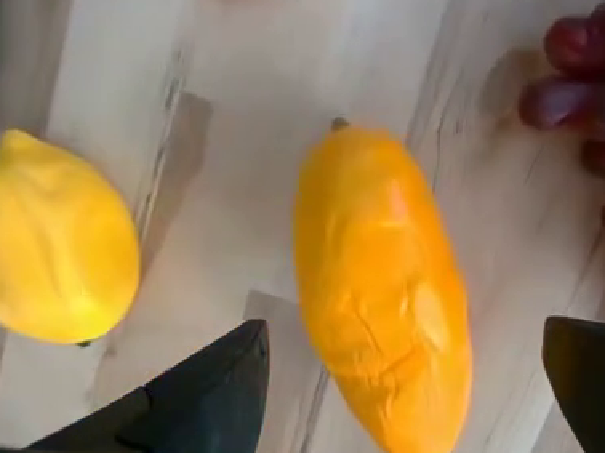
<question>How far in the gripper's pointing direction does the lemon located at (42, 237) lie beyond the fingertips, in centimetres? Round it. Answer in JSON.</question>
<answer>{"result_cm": 5}</answer>
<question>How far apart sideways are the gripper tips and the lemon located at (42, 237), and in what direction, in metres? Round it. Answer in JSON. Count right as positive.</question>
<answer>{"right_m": -0.11}</answer>
